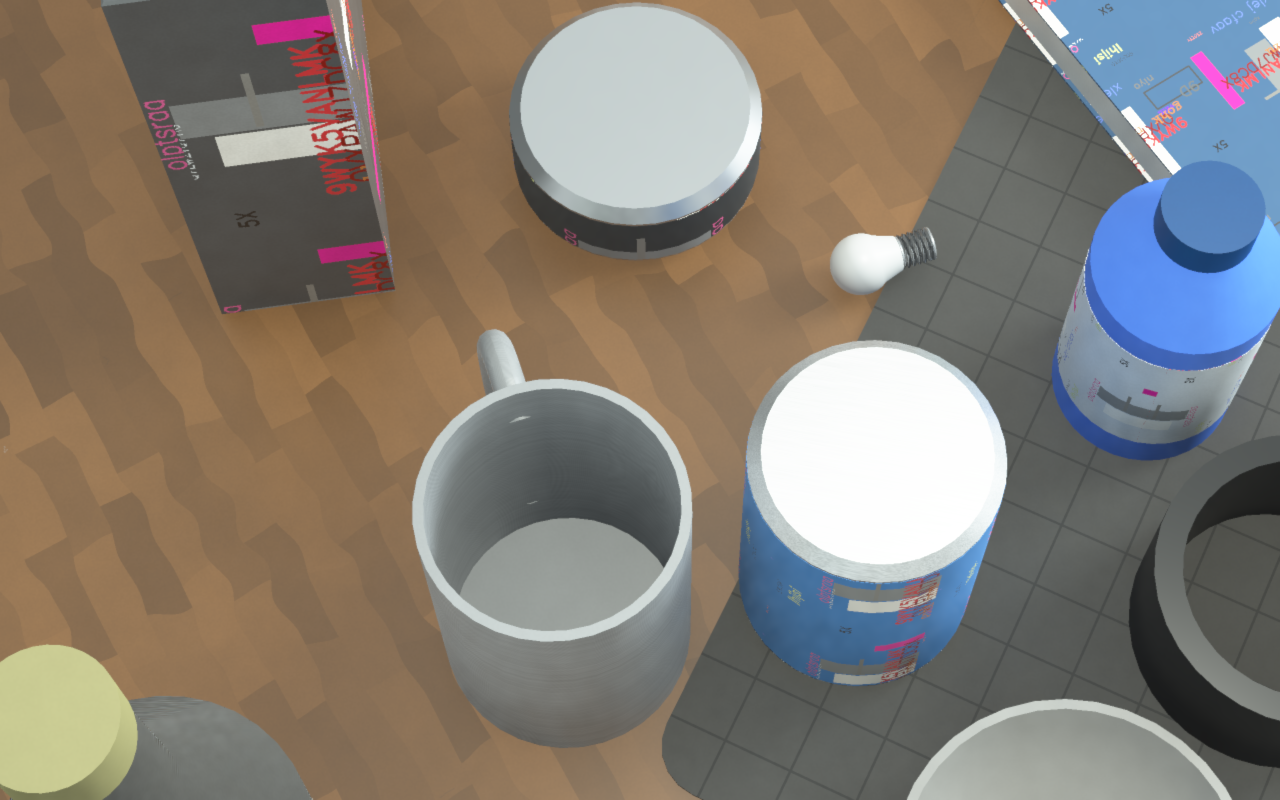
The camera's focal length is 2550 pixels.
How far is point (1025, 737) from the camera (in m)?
0.778
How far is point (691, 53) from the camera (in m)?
0.861
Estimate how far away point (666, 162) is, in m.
0.845
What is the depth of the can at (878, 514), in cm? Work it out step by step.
Actual span ≈ 7.1 cm
Edge pixels: (743, 502), (993, 525)
Span in pixels = √((993 − 743)² + (525 − 502)²) = 251 px
Distance from the camera = focal length × actual span ÷ span in pixels = 2550 × 7.1 ÷ 251 = 72.1 cm
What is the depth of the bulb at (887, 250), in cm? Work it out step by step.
Actual span ≈ 3.7 cm
Edge pixels: (833, 278), (929, 230)
Span in pixels = √((929 − 833)² + (278 − 230)²) = 107 px
Distance from the camera = focal length × actual span ÷ span in pixels = 2550 × 3.7 ÷ 107 = 88.2 cm
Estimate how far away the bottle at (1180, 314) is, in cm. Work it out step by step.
Actual span ≈ 5.8 cm
Edge pixels: (1083, 265), (1256, 352)
Span in pixels = √((1256 − 1083)² + (352 − 265)²) = 194 px
Distance from the camera = focal length × actual span ÷ span in pixels = 2550 × 5.8 ÷ 194 = 76.2 cm
